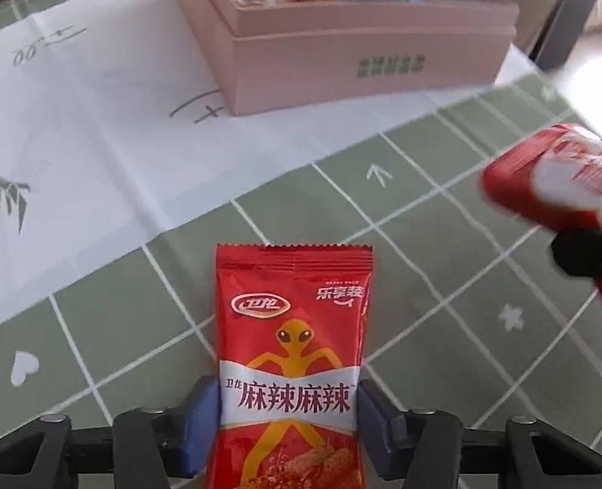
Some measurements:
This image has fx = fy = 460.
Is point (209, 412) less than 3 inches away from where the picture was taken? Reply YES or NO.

NO

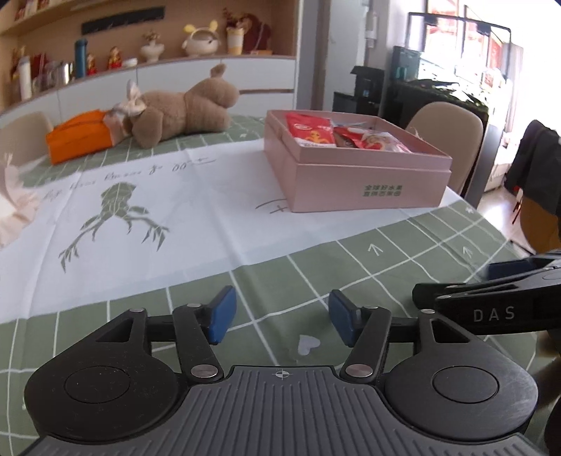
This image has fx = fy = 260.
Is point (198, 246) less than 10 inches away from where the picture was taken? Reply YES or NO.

YES

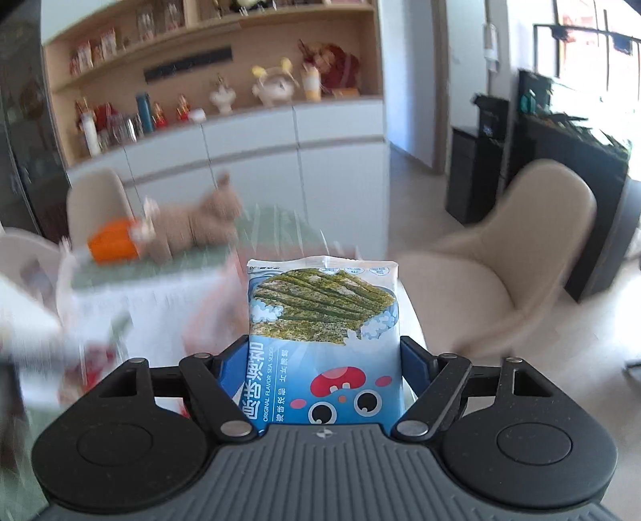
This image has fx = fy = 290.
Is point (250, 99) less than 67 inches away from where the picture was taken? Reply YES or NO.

YES

